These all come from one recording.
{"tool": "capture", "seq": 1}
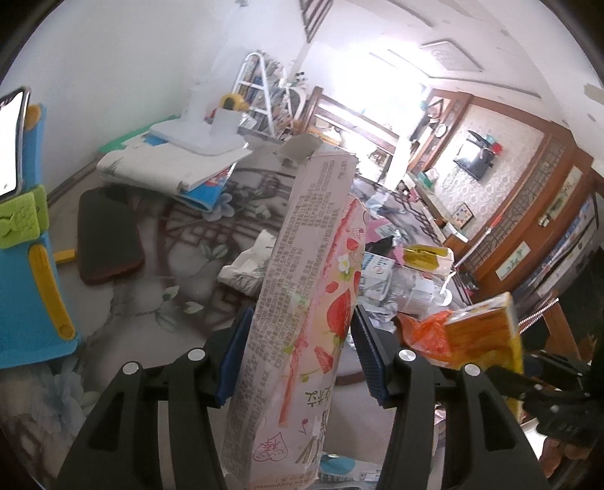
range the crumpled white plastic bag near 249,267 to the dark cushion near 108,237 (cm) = 17.7
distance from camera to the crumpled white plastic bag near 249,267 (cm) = 23.8
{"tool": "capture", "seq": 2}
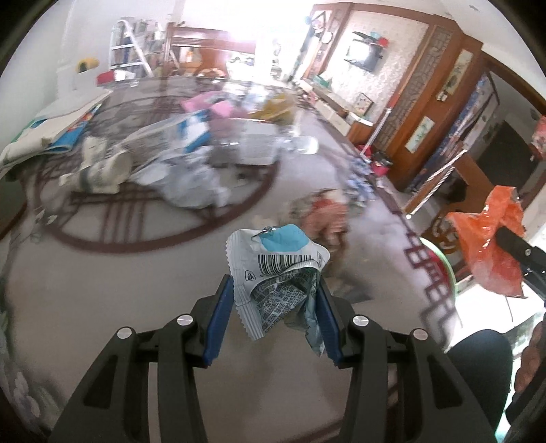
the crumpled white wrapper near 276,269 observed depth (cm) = 11.0
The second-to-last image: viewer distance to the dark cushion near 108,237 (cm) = 19.9
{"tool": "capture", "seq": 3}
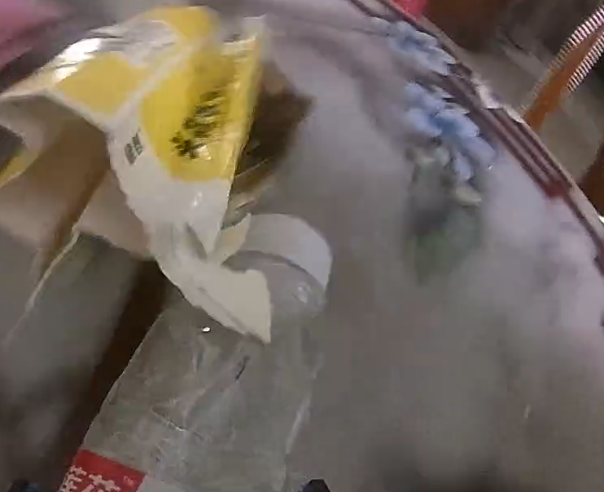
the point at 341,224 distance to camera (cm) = 22.6
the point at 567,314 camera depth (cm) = 25.5
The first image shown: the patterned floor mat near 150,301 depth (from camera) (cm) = 18.9
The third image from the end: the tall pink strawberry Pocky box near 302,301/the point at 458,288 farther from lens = point at 458,288
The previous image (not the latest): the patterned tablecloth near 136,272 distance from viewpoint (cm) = 15.5
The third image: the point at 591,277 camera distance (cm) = 28.4
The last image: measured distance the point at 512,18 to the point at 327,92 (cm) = 250.4
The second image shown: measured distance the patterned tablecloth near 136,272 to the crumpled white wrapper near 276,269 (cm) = 13.3
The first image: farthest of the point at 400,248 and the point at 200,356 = point at 400,248
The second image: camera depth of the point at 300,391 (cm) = 13.5
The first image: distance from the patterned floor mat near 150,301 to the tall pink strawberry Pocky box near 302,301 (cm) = 18.9
